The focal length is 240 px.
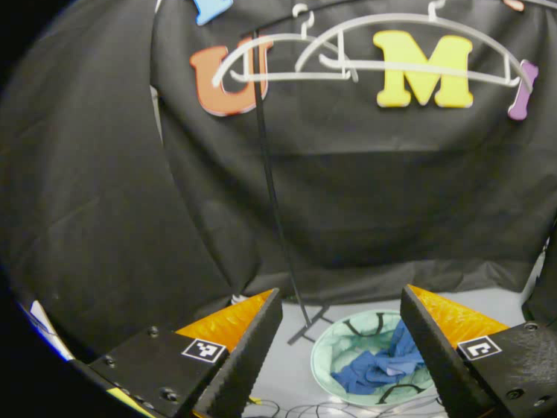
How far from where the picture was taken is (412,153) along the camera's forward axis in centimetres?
62.4

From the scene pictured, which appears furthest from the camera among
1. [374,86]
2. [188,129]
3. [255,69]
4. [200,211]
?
[200,211]

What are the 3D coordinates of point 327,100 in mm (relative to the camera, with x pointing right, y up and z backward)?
(125, 351, -604)

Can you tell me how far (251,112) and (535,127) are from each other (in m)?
0.95

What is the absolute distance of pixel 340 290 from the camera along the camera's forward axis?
1070 mm

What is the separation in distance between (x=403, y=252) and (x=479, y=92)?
778 mm

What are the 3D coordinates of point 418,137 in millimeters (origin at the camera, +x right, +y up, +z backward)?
(409, 242, -588)

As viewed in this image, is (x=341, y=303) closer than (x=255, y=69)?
No

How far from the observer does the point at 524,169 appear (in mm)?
472

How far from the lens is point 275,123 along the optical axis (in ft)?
2.23

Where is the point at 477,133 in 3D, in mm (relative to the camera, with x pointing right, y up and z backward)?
(604, 263, -511)

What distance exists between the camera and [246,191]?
2.825 ft

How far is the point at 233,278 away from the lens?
1.07 m

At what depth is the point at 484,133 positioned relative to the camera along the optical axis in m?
0.50

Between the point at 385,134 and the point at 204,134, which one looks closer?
the point at 385,134

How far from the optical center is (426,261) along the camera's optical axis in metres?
0.91

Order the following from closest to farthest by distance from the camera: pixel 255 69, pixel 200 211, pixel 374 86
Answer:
pixel 255 69
pixel 374 86
pixel 200 211

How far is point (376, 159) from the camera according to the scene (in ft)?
2.19

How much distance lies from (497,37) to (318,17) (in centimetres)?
58.0

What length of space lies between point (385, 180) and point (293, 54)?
21.07 inches

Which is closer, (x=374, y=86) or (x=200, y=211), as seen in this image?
(x=374, y=86)

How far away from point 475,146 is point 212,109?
0.88 meters

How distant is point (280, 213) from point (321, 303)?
0.62 m
